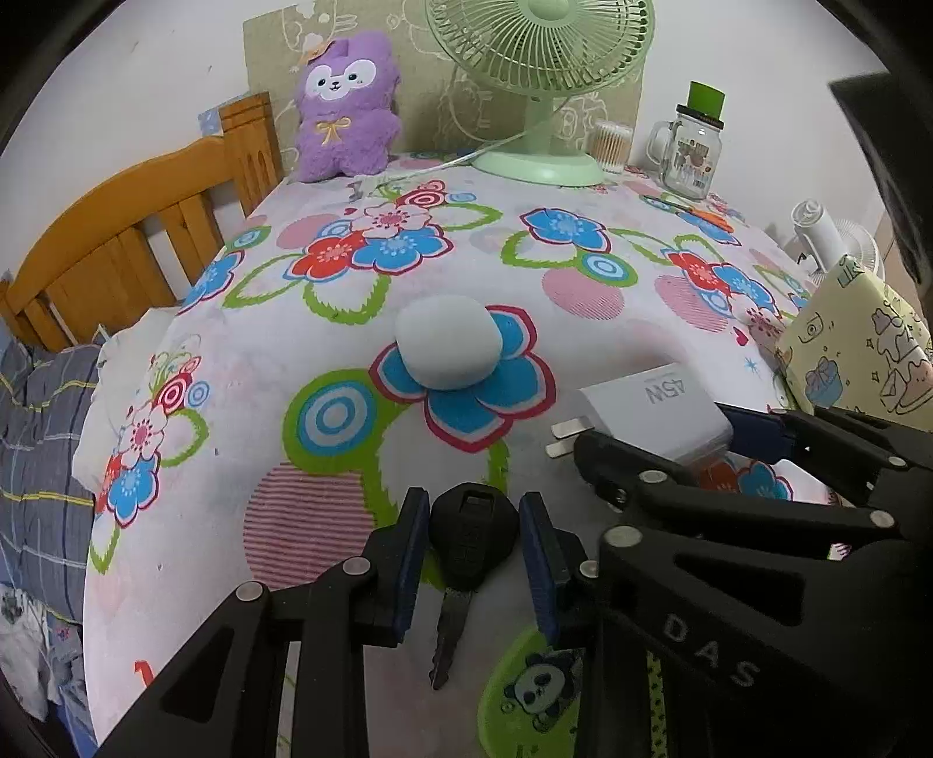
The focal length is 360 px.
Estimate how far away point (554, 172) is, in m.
0.331
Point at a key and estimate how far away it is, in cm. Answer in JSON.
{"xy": [471, 540], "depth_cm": 11.3}
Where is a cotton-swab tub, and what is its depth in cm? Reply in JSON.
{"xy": [610, 146], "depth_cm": 37.7}
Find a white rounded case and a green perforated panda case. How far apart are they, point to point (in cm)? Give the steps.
White rounded case: pixel (448, 348), depth: about 15.2 cm
Green perforated panda case: pixel (534, 697), depth: about 8.1 cm
Offset in the image plane: about 11.6 cm
Depth offset = 15.2 - 8.1 = 7.1 cm
Distance = sqrt(offset in the image plane^2 + depth offset^2) = sqrt(11.6^2 + 7.1^2) = 13.6 cm
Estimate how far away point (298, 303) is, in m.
0.197
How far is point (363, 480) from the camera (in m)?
0.132
